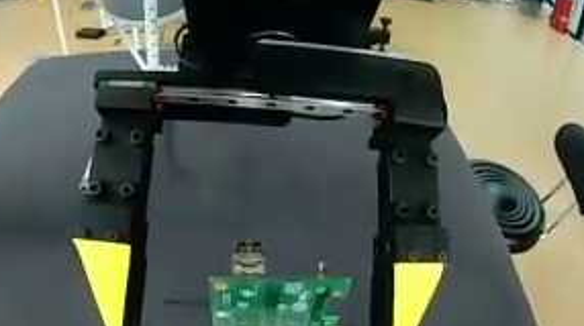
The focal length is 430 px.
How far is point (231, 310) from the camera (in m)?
0.207
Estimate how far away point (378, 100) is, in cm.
14.9
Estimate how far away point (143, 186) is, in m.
0.152
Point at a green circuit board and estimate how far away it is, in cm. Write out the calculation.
Position in the image: (282, 312)
Edge pixels: (212, 320), (337, 323)
Size in the image = √((337 - 212)² + (323 - 320)²) = 125 px
Physical size ≈ 6.4 cm
Distance = focal length × physical size / size in the image = 430 × 6.4 / 125 = 22.0 cm
